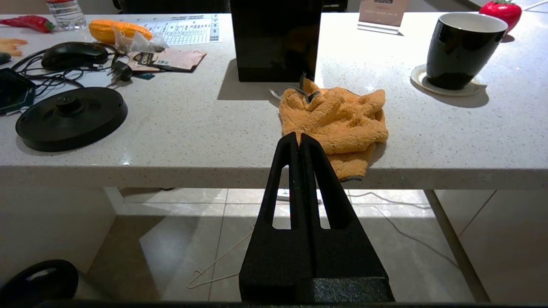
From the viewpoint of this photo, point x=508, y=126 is thirty-nine centimetres away.
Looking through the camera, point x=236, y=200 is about one hundred forty-six centimetres away.
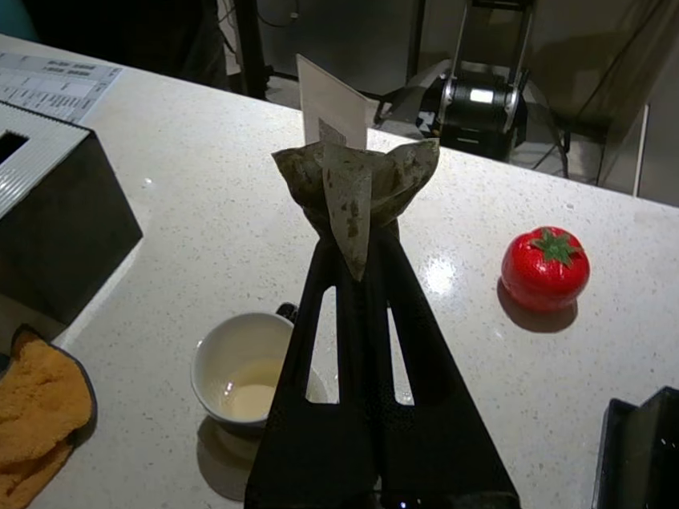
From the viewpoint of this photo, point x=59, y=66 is seventy-nine centimetres away.
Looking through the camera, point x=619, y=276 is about fifty-three centimetres away.
